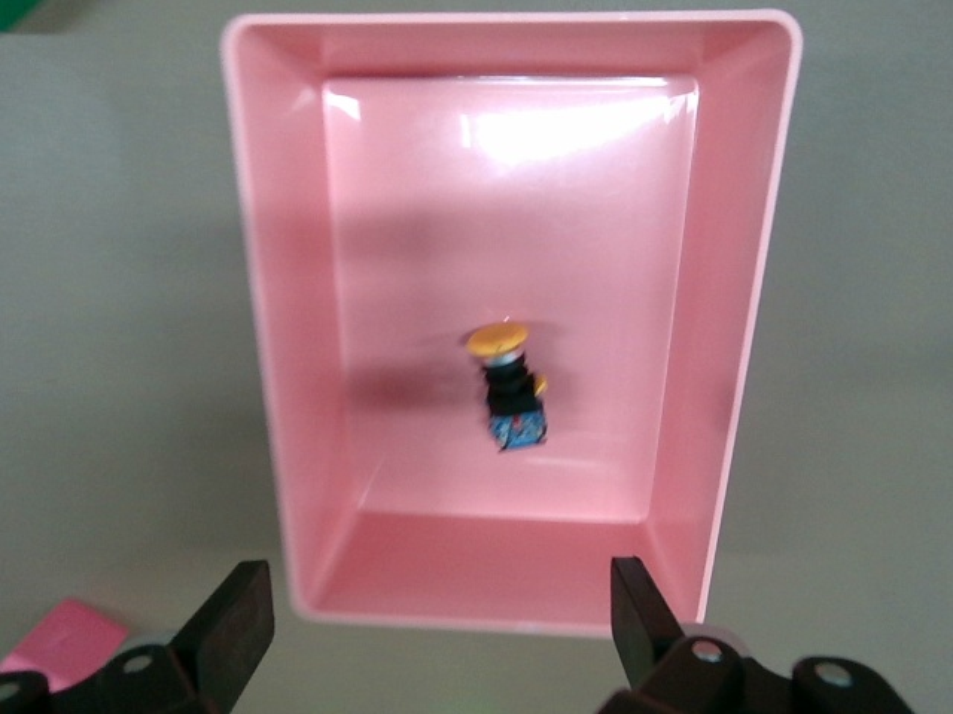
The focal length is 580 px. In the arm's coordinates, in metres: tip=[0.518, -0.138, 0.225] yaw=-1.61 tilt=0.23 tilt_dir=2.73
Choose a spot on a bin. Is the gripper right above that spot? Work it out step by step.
Bin: at (752, 298)
Going straight down, the gripper lands at: (485, 353)
Gap right in the picture ~ 0.129 m
Gap up in the picture ~ 0.049 m
Picture right, in the arm's axes = (cos(yaw), sin(yaw)) = (cos(-1.61), sin(-1.61)) = (-0.039, -0.999)
Picture up, in the arm's axes = (-sin(yaw), cos(yaw)) = (0.999, -0.039)
Move = gap right * picture right + gap up * picture up = 0.129 * (-0.039, -0.999) + 0.049 * (0.999, -0.039) = (0.044, -0.131) m
Goal = tip + move = (0.518, -0.138) + (0.044, -0.131) = (0.562, -0.269) m
Length of the move = sqrt(0.044**2 + (-0.131)**2) = 0.138 m
Lined up (within 0.02 m)? 0.138 >= 0.02, so no
